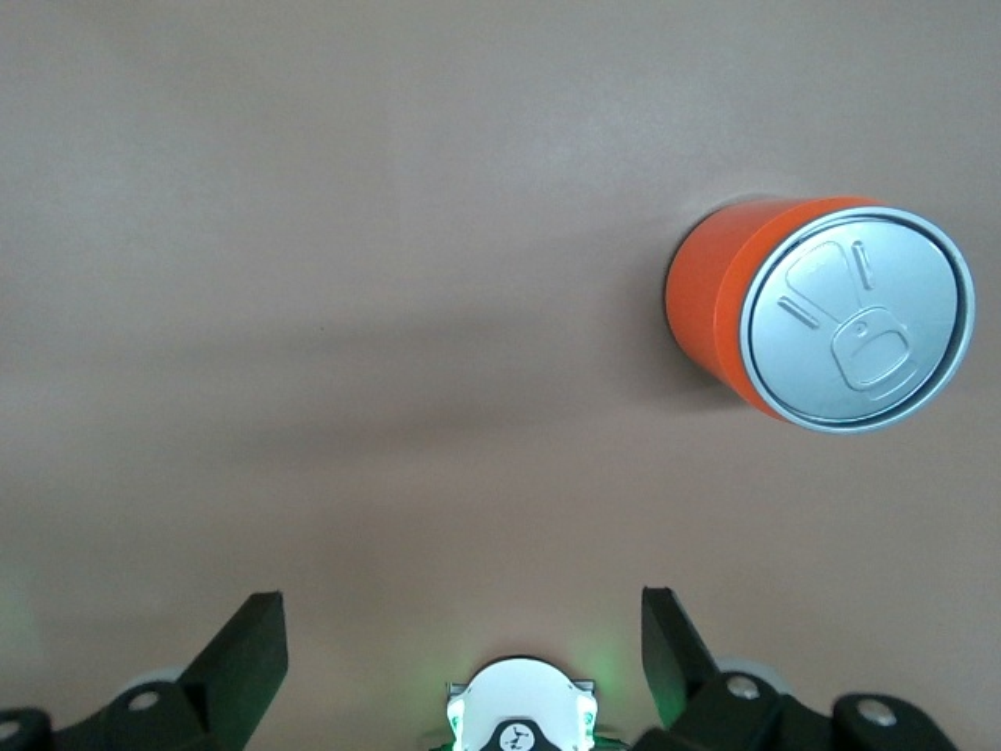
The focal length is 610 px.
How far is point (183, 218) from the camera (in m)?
0.61
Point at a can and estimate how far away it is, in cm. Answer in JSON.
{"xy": [825, 305], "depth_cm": 42.0}
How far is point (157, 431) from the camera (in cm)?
67.7
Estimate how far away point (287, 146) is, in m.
0.59
